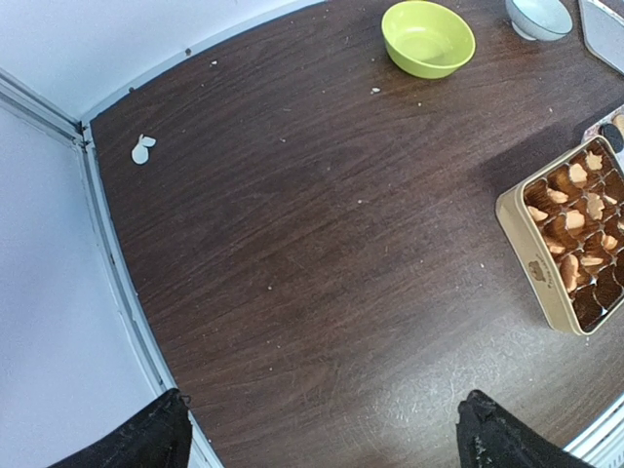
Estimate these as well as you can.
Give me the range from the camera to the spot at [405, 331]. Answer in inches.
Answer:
I'd estimate 12.8 in.
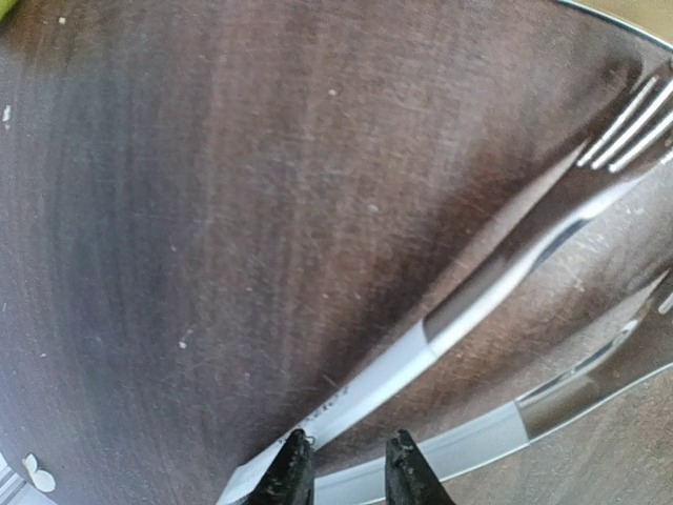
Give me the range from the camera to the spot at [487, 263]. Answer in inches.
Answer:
I'd estimate 3.8 in.
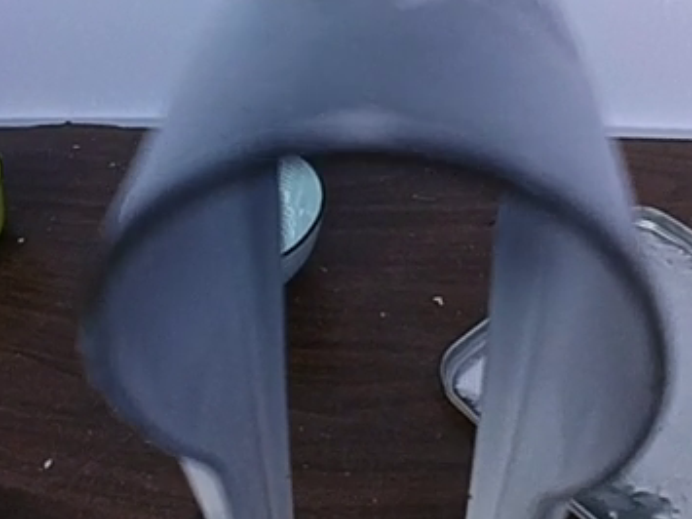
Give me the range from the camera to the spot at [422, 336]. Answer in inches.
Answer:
I'd estimate 13.7 in.
